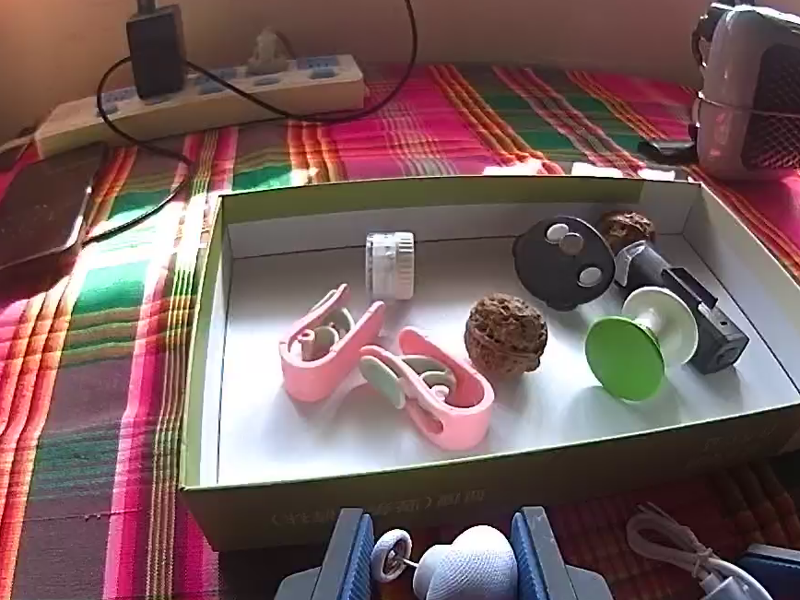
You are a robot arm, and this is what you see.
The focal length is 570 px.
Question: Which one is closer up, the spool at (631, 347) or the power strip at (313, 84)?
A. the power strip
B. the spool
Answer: B. the spool

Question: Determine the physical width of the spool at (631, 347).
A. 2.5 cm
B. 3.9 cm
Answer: A. 2.5 cm

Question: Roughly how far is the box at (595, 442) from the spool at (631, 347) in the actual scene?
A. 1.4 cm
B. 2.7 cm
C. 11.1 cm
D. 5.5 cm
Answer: D. 5.5 cm

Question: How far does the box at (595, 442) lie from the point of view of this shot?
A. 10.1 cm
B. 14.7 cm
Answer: B. 14.7 cm

